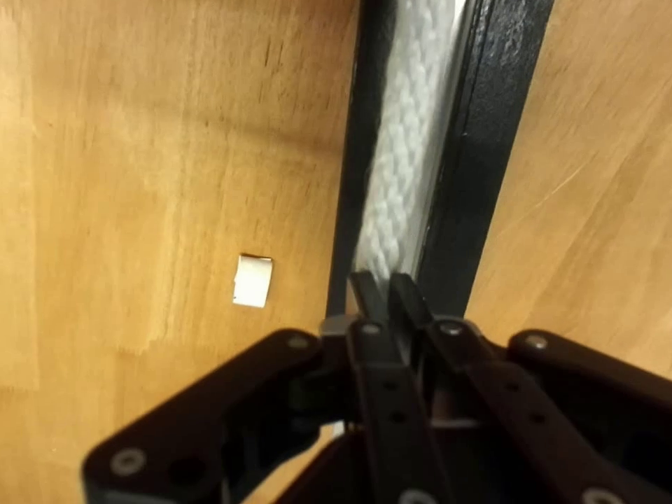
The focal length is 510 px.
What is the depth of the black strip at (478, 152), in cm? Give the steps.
True size ≈ 2.7 cm
Edges: (446, 143), (507, 160)
Apparent size = √((507 - 446)² + (160 - 143)²) = 63 px
Distance from the camera = focal length × true size / apparent size = 510 × 2.7 / 63 = 21.9 cm
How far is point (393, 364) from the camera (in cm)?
10.6
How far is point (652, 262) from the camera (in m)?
0.300
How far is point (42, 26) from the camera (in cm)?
25.4
